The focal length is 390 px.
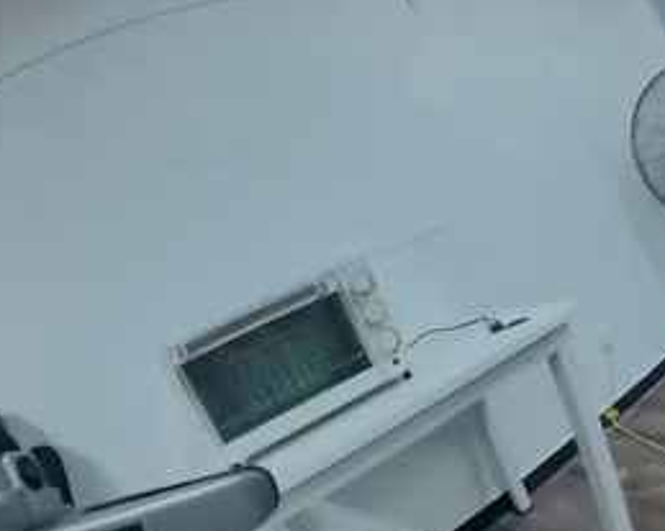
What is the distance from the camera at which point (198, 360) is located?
68.5 cm

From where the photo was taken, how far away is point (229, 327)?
0.70m

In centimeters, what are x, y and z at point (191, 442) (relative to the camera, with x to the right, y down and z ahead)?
(-42.5, 48.2, 106.0)

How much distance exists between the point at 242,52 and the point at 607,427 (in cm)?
202.3

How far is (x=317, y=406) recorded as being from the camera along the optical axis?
0.69 m

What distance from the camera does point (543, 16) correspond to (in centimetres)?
164.6

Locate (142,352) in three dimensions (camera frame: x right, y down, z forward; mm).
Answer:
(-544, 225, 1093)

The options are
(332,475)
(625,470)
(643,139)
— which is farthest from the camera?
(643,139)

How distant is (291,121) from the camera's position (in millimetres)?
1302

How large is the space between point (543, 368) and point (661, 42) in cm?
188.8

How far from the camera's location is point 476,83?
1471 mm

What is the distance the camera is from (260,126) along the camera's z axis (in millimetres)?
1280

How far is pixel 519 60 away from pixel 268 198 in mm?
1255

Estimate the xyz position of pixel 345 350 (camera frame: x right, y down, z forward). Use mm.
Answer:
(21, 160, 739)

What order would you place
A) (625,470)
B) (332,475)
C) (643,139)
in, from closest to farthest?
(332,475) < (625,470) < (643,139)

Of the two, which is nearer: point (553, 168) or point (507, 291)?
point (507, 291)

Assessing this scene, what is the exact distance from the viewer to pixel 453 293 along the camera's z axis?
1277 millimetres

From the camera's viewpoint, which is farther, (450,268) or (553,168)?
(553,168)

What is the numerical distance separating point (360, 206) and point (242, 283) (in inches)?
17.17

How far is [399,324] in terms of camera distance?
122.5 centimetres

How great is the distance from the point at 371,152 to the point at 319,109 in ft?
0.73

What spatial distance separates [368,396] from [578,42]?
2.05 metres

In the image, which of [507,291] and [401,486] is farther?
[507,291]
